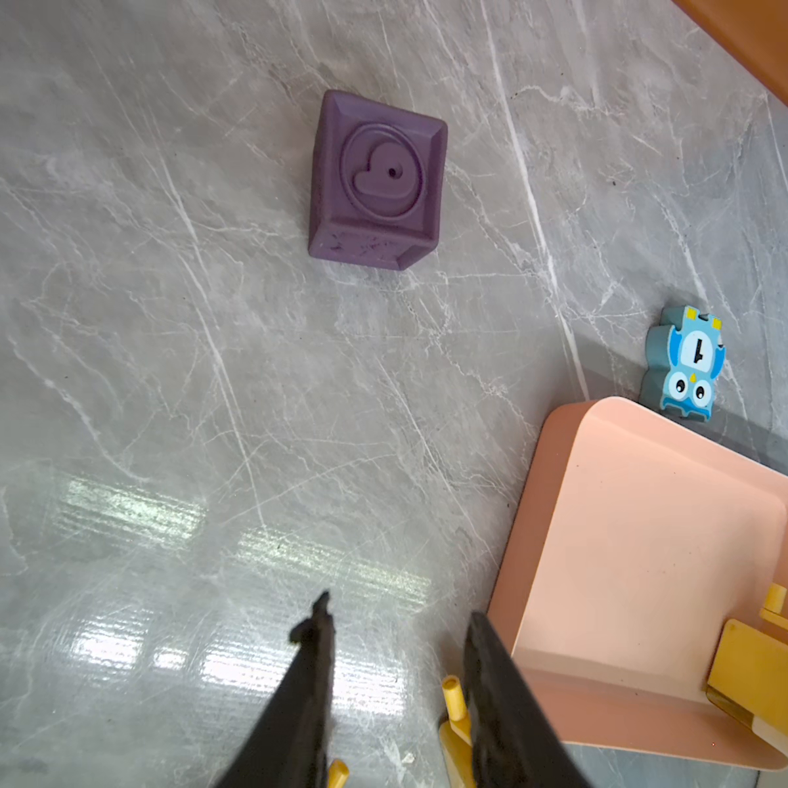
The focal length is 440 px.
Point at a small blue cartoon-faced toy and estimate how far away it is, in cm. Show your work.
Pixel: (683, 343)
Edge pixels: (646, 352), (721, 369)
Size in the image = √((721 - 646)² + (369 - 352)²) = 77 px
True size ≈ 5.6 cm
Distance = focal length · true size / size in the image = 440 · 5.6 / 77 = 32.0 cm
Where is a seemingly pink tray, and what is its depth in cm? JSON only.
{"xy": [656, 534], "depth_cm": 32.0}
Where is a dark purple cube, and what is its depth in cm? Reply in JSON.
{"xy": [381, 146], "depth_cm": 19.5}
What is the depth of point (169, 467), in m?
0.220
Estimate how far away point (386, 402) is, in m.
0.254
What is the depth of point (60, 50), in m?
0.200
